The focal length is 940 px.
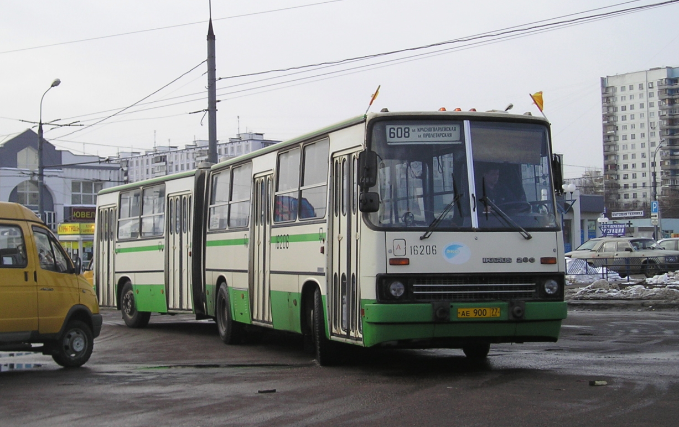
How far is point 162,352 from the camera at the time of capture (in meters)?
14.7

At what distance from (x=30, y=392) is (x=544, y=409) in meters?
5.34

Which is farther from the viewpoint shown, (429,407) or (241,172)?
(241,172)

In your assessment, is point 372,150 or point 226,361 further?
point 226,361

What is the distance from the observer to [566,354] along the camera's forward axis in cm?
1285

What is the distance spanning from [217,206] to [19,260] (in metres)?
5.47

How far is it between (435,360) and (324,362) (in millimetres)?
1676

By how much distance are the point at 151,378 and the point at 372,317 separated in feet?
9.19

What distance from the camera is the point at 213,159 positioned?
23250 millimetres

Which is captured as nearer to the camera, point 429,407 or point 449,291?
point 429,407

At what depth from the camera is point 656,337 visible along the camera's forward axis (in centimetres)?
1523

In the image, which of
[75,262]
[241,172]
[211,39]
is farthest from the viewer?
[211,39]

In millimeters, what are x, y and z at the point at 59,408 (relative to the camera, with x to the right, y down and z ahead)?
(-2598, 1810, 8695)

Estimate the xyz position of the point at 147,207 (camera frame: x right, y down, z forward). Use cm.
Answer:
(-408, -12, 1991)

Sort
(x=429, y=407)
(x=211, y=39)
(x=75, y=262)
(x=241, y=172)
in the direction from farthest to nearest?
(x=211, y=39)
(x=241, y=172)
(x=75, y=262)
(x=429, y=407)

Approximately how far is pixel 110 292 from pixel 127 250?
135cm

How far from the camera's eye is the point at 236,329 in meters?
15.6

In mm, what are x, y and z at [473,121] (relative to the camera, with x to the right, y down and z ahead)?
(1542, -1061, 10789)

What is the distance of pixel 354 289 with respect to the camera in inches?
423

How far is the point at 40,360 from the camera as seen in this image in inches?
544

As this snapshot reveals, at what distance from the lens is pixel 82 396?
31.1ft

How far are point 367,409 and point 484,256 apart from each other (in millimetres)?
2834

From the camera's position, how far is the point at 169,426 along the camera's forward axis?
7.62 m
